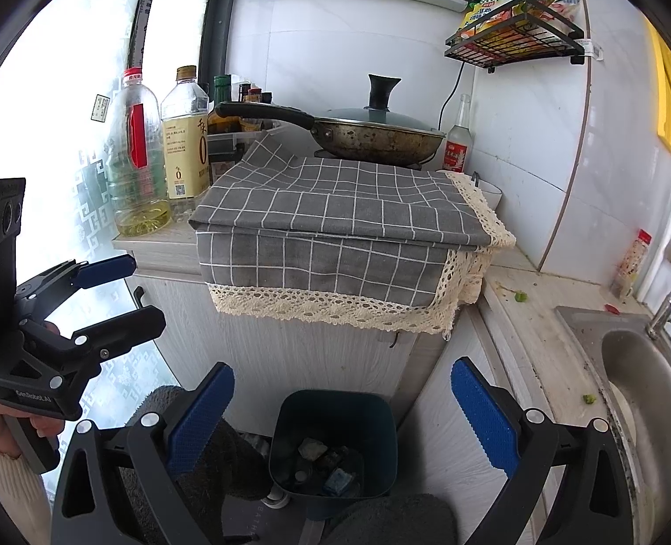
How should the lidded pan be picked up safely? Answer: Hold it firmly by its long handle and keep it level so the lid doesn't slide off.
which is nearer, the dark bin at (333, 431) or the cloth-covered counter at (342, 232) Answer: cloth-covered counter
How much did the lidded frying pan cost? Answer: Can't tell from the photo
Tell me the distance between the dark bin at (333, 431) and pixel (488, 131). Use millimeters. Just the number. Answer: 850
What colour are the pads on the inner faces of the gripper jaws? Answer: Blue
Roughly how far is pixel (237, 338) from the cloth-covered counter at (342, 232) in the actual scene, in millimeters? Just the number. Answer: 284
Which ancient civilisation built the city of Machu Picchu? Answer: The Inca civilisation built Machu Picchu.
